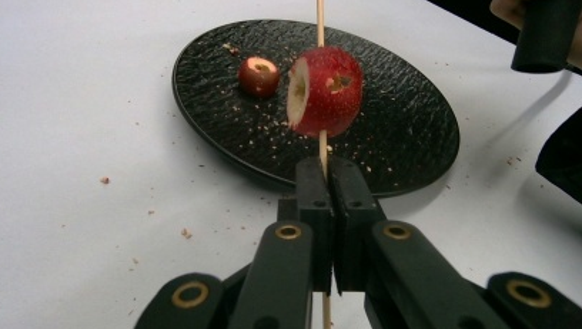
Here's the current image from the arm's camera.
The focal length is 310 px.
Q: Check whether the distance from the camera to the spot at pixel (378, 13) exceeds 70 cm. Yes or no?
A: no
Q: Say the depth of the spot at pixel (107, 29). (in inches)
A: roughly 11 in
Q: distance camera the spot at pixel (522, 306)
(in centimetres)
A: roughly 5 cm
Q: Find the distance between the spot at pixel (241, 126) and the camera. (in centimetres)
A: roughly 19 cm
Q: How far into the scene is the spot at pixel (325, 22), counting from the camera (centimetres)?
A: roughly 37 cm
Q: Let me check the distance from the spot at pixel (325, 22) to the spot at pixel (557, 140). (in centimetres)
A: roughly 26 cm
